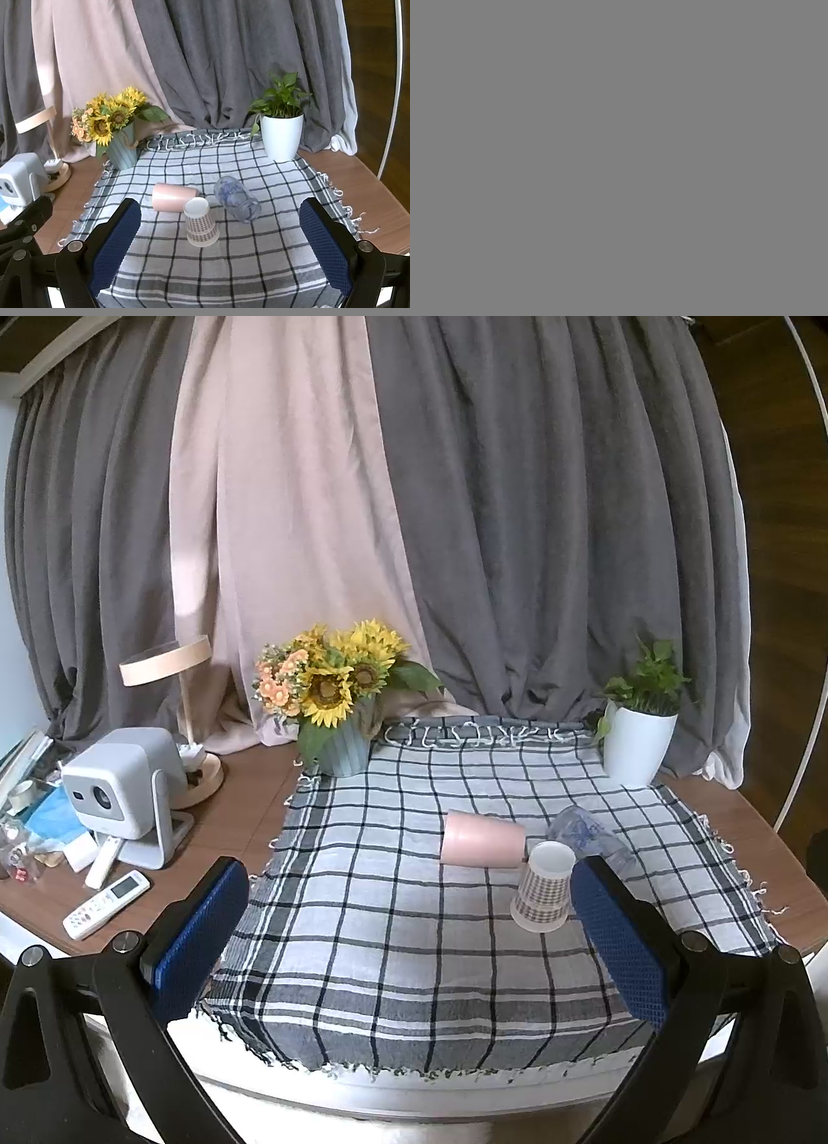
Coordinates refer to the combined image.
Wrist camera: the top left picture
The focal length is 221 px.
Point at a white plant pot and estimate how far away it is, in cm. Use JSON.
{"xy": [281, 136], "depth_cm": 65.2}
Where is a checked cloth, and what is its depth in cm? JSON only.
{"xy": [234, 256], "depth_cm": 40.2}
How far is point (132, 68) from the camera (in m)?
0.719
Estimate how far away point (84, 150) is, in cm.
86.9
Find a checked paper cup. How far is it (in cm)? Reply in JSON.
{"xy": [201, 222], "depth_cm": 41.2}
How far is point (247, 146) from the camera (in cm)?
81.2
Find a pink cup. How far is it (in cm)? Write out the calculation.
Position in the image: (173, 197)
Opposite edges: (173, 212), (176, 184)
Apparent span = √((176 - 173)² + (212 - 184)²) = 28 px
Physical span ≈ 6.9 cm
Distance = focal length × physical span / apparent span = 221 × 6.9 / 28 = 54.5 cm
